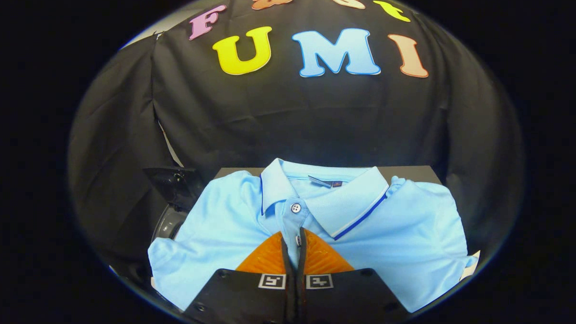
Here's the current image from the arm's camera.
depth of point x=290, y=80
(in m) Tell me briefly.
0.638 m from the camera.
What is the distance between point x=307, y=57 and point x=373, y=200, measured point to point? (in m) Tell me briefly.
About 0.706 m.
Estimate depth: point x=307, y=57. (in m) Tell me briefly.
Approximately 0.544 m.
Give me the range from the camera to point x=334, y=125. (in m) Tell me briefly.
Estimated at 0.719 m.
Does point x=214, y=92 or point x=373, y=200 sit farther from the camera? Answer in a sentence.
Point x=214, y=92 is the more distant one.
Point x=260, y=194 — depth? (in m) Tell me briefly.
Approximately 0.204 m.
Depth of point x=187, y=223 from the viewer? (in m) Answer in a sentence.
It's about 0.177 m away.
